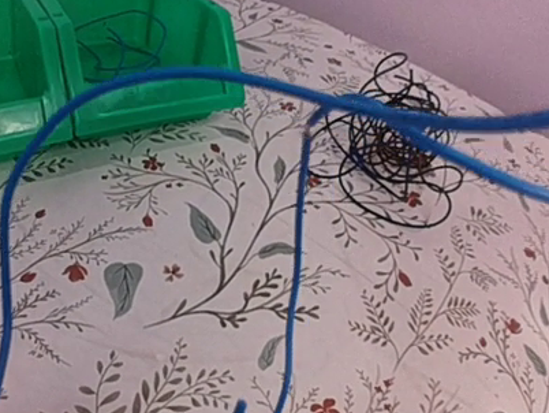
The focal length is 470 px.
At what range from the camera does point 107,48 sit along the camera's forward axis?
38.4cm

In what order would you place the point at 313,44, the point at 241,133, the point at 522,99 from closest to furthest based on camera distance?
the point at 241,133 < the point at 313,44 < the point at 522,99

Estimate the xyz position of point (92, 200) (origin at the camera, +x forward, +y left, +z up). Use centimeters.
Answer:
(25.3, 10.4, 0.4)

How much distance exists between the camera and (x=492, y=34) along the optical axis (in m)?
0.517

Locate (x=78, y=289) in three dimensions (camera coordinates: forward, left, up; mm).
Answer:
(209, 94, -40)

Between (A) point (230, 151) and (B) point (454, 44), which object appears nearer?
(A) point (230, 151)

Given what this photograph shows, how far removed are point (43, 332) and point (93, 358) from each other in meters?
0.027

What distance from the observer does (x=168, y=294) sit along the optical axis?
221mm

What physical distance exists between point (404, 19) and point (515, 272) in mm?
391

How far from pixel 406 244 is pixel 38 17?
0.269m

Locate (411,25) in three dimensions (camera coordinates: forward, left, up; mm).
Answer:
(563, -184, 234)

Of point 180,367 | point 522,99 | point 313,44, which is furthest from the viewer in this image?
point 522,99

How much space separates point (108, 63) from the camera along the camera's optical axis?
1.194 feet

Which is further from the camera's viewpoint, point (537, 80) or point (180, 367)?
point (537, 80)

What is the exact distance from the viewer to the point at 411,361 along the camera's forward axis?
0.741 ft

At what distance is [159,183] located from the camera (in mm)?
276

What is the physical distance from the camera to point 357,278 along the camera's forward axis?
0.259 m

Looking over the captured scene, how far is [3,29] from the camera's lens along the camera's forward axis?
1.051 ft

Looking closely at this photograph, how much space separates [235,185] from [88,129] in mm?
97

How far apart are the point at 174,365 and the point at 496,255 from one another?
23.4cm

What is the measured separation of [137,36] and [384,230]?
279mm

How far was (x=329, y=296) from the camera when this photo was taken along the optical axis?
245mm

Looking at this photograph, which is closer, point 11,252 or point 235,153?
point 11,252
